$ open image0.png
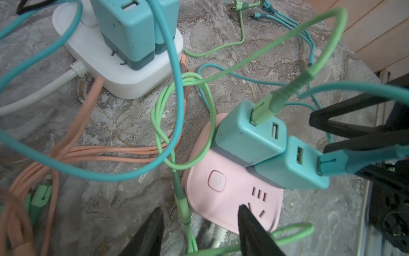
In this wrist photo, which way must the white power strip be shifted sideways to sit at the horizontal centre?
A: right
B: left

A: right

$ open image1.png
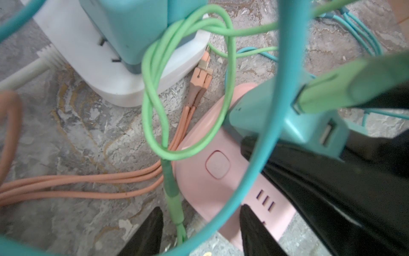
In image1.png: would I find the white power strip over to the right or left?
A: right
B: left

B: left

